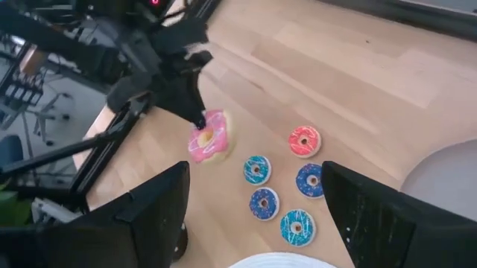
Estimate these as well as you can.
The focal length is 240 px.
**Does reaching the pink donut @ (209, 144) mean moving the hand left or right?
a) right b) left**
b) left

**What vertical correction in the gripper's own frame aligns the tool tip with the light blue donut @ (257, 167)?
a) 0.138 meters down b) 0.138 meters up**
a) 0.138 meters down

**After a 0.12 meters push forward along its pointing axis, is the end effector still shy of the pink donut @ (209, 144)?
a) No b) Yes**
b) Yes

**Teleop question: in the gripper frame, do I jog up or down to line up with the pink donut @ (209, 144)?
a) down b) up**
a) down

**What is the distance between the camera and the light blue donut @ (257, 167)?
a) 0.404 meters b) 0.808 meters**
a) 0.404 meters

